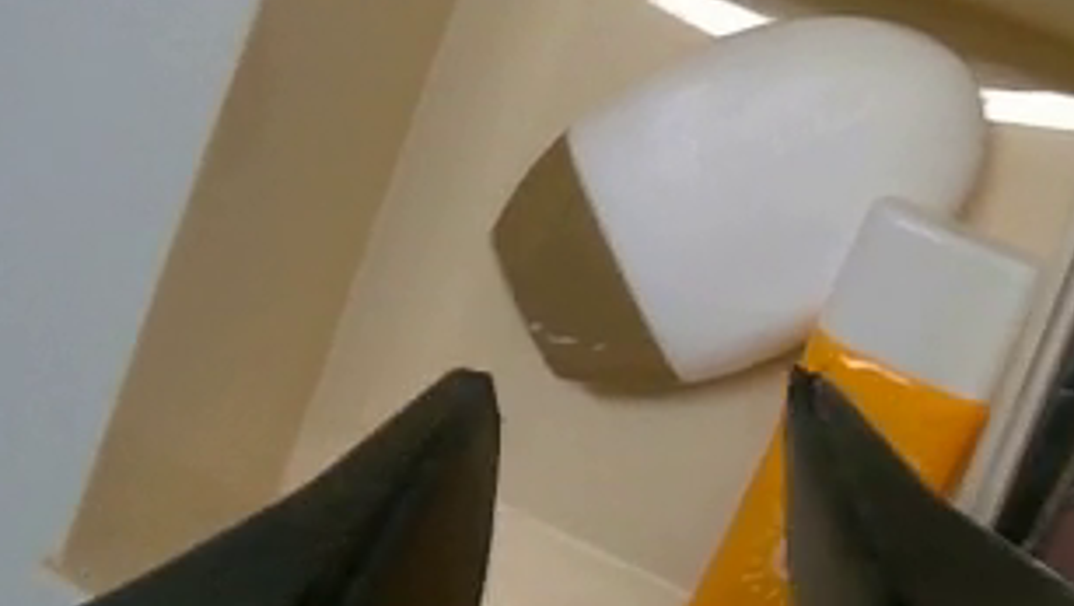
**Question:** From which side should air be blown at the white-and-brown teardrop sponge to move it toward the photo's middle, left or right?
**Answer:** Right.

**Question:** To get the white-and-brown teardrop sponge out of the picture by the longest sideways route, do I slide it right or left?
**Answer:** Left.

